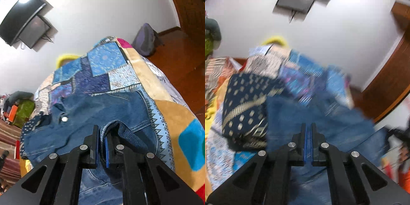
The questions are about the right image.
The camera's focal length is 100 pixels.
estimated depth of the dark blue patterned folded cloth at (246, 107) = 0.181 metres.
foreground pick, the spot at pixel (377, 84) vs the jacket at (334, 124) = The jacket at (334, 124).
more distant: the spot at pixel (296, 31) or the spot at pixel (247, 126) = The spot at pixel (296, 31).
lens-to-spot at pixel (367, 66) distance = 1.616 metres.
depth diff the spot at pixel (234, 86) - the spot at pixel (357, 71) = -1.498 metres.
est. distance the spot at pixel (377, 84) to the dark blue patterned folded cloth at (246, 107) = 2.338 metres.
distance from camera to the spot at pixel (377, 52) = 1.341 metres.
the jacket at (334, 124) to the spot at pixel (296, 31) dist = 1.195 metres.
